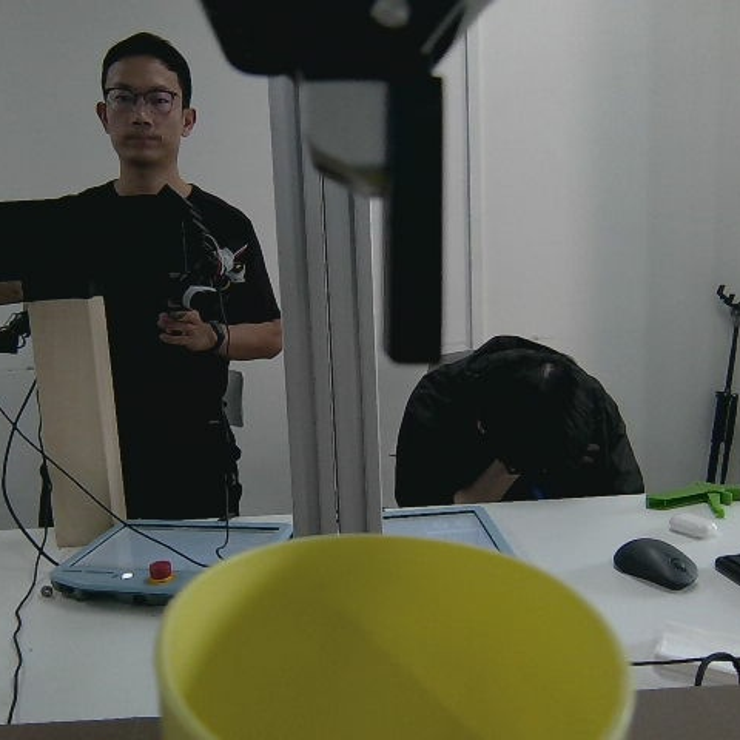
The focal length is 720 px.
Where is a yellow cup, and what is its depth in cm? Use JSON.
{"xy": [327, 635], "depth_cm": 14.2}
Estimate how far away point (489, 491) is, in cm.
145.7
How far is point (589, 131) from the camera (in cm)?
236.6
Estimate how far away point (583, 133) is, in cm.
236.6
